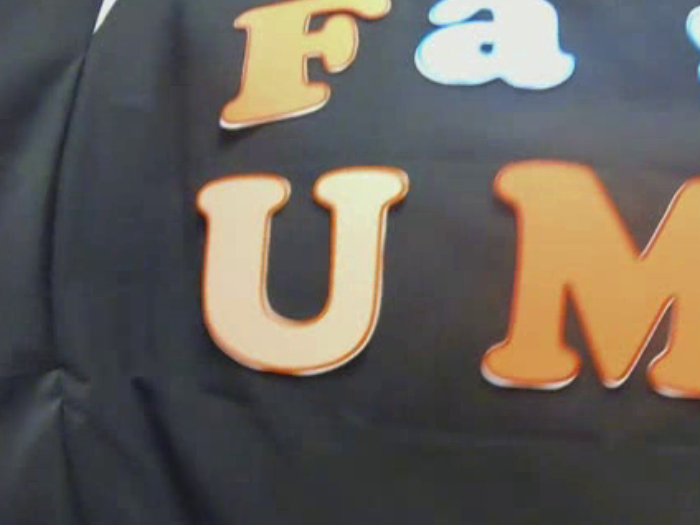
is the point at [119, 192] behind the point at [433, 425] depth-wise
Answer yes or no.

yes

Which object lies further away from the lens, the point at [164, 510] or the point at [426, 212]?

the point at [164, 510]

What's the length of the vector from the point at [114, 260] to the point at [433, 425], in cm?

approx. 58.7 centimetres

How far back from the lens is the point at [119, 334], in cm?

approx. 79.9 centimetres

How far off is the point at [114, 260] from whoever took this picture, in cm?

approx. 82.1 centimetres

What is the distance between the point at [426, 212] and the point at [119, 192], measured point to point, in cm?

approx. 54.2 centimetres

